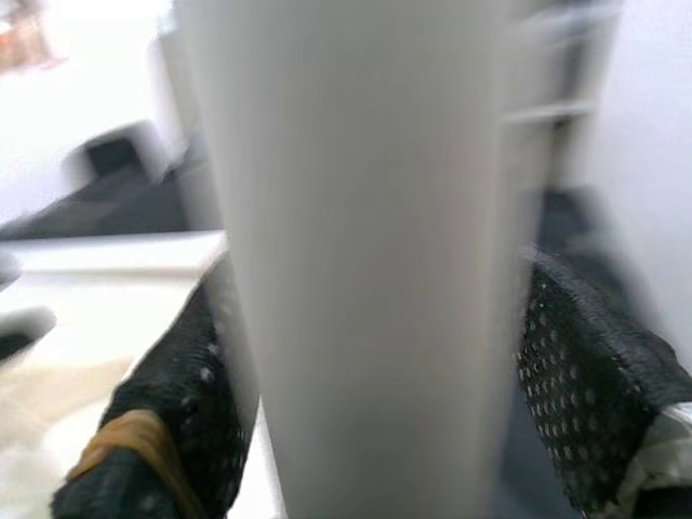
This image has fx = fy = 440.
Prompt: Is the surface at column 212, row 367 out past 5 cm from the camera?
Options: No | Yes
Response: Yes

